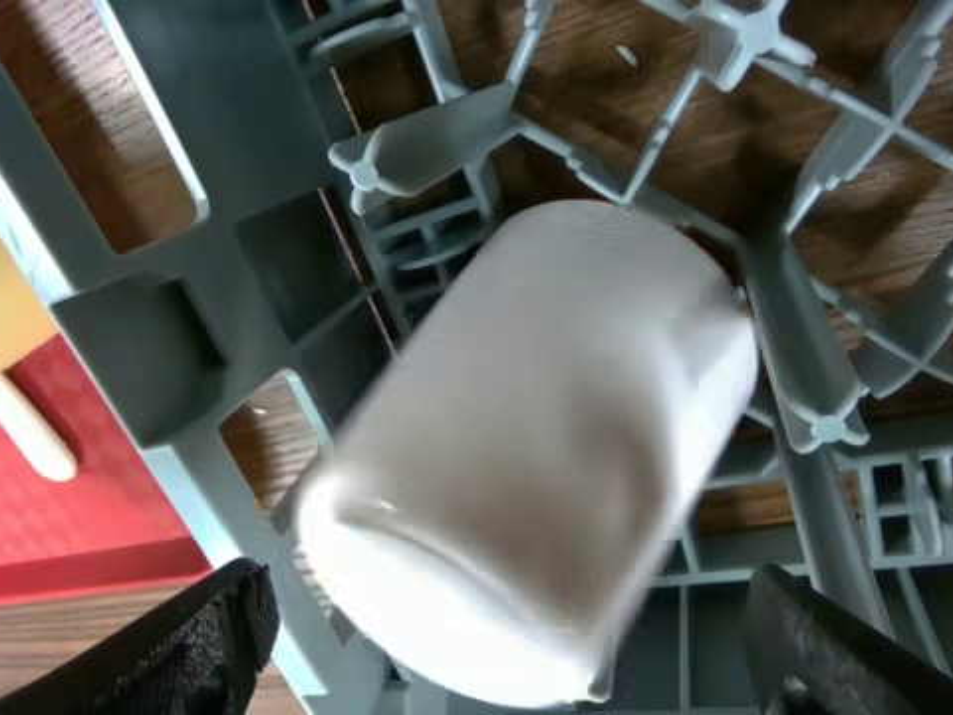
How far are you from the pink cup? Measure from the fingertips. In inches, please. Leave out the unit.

0.9

